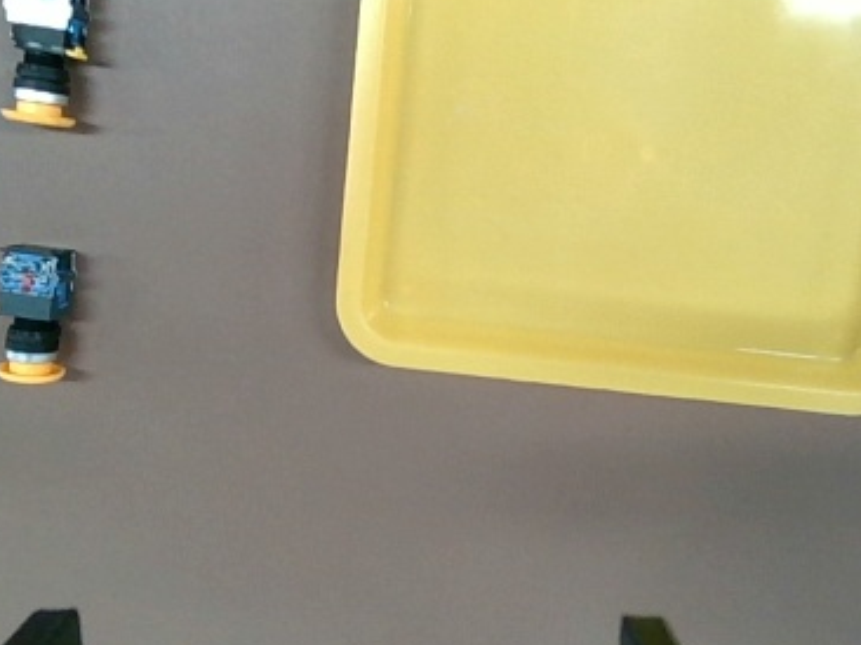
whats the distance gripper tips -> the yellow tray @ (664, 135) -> Around 40.8 centimeters.
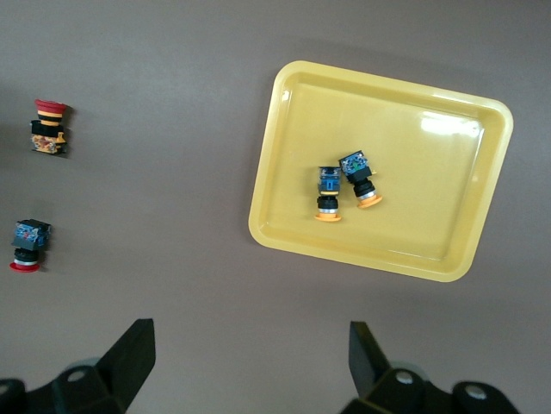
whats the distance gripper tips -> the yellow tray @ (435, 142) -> Around 43.1 centimeters.
